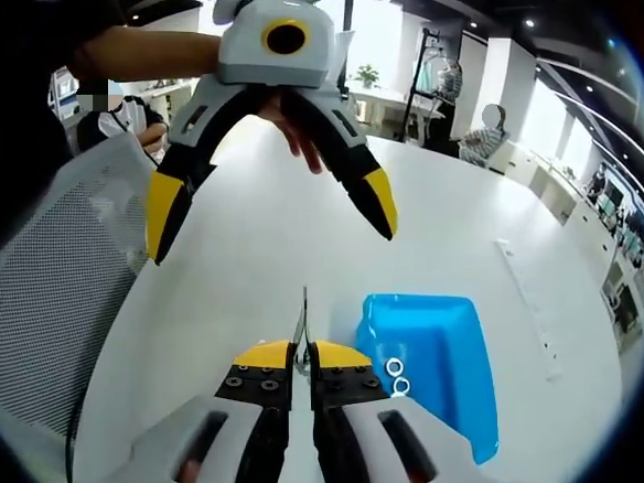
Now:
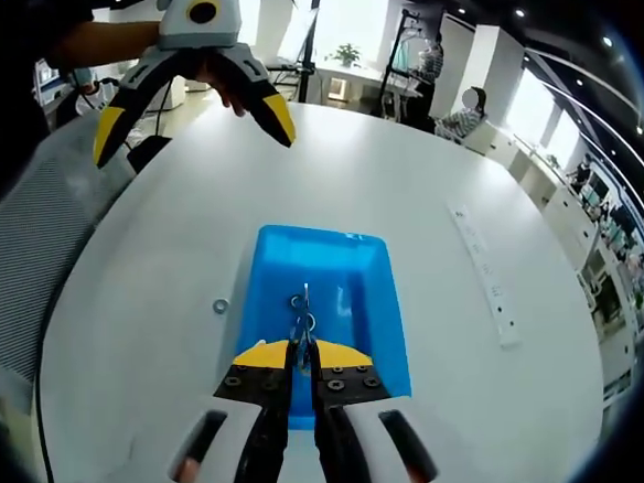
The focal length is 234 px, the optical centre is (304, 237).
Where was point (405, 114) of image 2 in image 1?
[428, 135]
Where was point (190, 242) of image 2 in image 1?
[263, 303]
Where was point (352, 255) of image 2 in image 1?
[441, 315]
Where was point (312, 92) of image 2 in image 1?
hidden
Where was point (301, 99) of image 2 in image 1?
hidden
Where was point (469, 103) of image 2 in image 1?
[490, 121]
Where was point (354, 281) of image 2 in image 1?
[438, 338]
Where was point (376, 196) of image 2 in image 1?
[440, 242]
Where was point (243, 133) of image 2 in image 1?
[292, 167]
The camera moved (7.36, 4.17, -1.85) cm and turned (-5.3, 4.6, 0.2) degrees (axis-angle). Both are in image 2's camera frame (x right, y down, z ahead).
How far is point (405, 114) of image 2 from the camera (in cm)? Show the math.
Same point in image 1: (428, 135)
Lens distortion: too large to triangulate
Depth by eye ≈ 198.1 cm
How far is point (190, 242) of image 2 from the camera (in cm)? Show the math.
Same point in image 1: (263, 303)
Lens distortion: too large to triangulate
Depth by eye ≈ 25.3 cm
